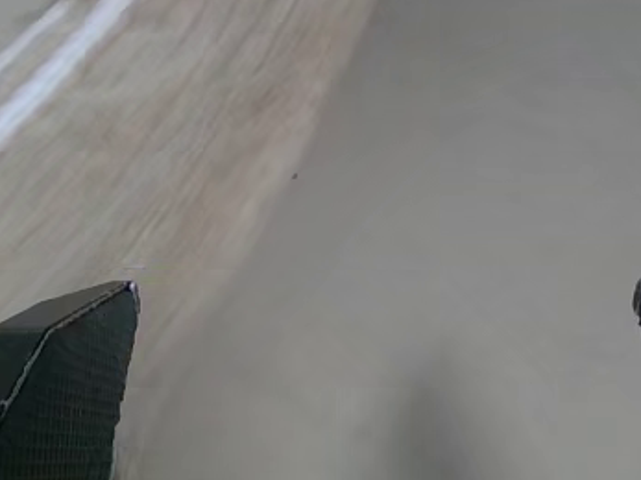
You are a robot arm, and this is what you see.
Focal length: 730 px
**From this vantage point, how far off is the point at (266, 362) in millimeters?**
155 millimeters

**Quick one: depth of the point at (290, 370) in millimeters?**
154 millimeters

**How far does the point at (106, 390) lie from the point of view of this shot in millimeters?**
91 millimeters

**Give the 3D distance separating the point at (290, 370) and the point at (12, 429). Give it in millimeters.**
92 millimeters

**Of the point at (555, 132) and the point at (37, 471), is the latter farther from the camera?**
no

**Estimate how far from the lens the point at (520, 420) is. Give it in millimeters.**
148 millimeters

